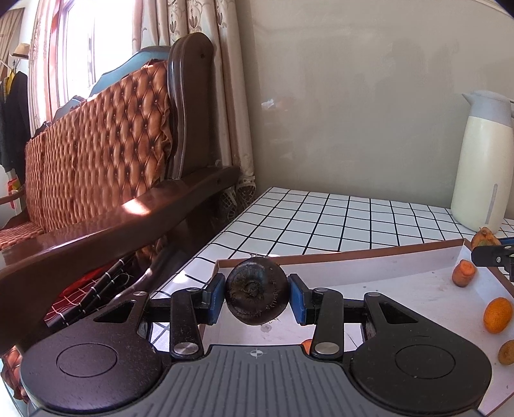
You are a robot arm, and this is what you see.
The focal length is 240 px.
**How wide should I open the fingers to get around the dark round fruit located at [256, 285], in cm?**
roughly 3.8 cm

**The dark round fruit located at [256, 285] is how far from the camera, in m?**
roughly 0.132 m

